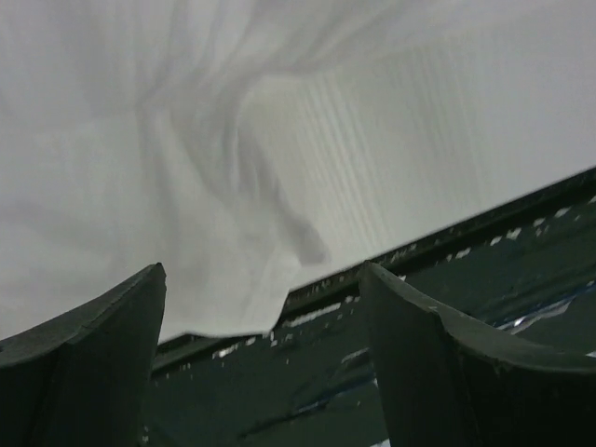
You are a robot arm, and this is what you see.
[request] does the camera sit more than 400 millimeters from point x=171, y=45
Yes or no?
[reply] no
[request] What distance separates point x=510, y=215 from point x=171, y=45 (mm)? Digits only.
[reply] 211
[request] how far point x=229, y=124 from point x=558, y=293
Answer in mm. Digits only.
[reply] 235
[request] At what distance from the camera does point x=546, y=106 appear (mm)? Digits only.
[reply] 232
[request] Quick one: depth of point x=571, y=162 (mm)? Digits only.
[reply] 247
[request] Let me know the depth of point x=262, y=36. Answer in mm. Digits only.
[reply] 190
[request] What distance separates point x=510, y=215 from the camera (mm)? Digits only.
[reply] 249
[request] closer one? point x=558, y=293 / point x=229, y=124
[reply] point x=229, y=124
